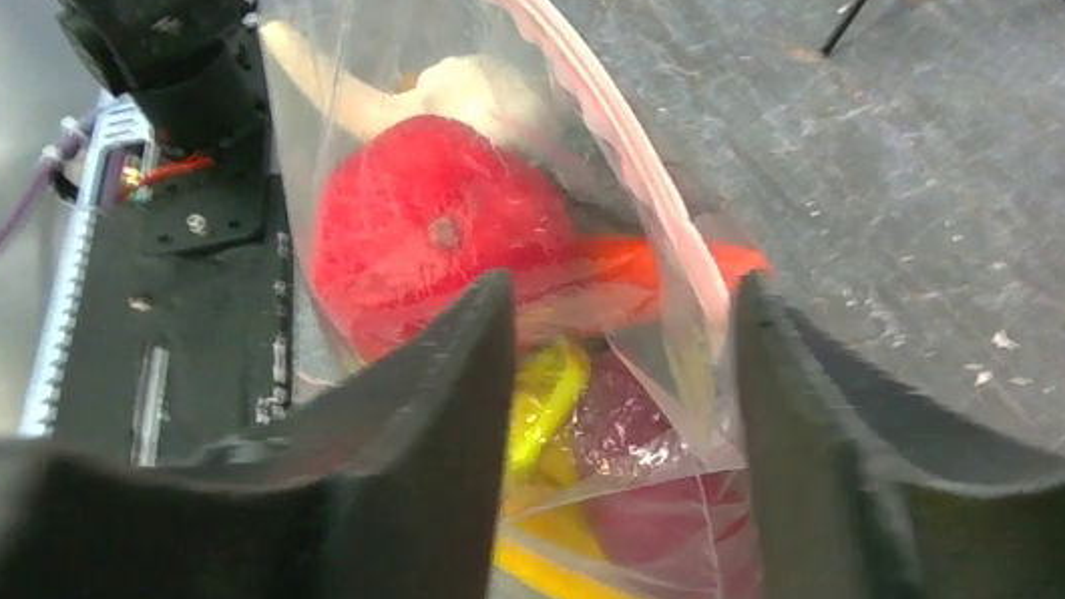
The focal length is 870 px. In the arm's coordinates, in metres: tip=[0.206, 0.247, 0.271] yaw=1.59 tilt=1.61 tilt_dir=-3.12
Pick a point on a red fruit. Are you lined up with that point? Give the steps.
Red fruit: pixel (439, 206)
Where the gripper would land, going straight down: (642, 480)
Offset right in the picture ≈ -0.047 m
Offset up in the picture ≈ 0.049 m
Picture right, in the arm's axes = (cos(yaw), sin(yaw)) = (cos(1.59), sin(1.59)) = (-0.019, 1.000)
Picture up, in the arm's axes = (-sin(yaw), cos(yaw)) = (-1.000, -0.019)
Move = offset right × picture right + offset up × picture up = -0.047 × (-0.019, 1.000) + 0.049 × (-1.000, -0.019) = (-0.048, -0.048) m
New position = tip + move = (0.206, 0.247) + (-0.048, -0.048) = (0.158, 0.199) m
Distance to move = √((-0.048)² + (-0.048)²) = 0.068 m
Lined up (within 0.02 m)? 0.068 ≥ 0.02, so no
